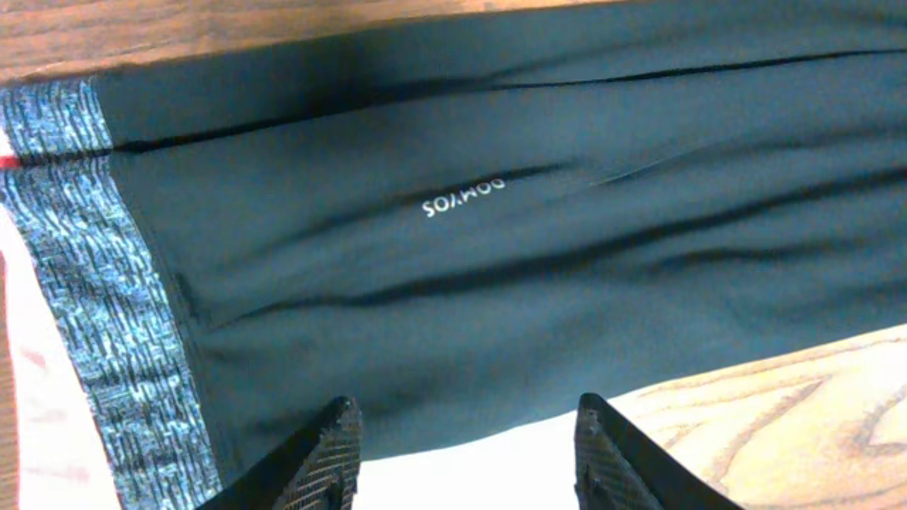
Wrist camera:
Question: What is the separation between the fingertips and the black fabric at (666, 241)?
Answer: 7.3in

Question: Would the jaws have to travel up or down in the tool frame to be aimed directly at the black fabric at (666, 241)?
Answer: down

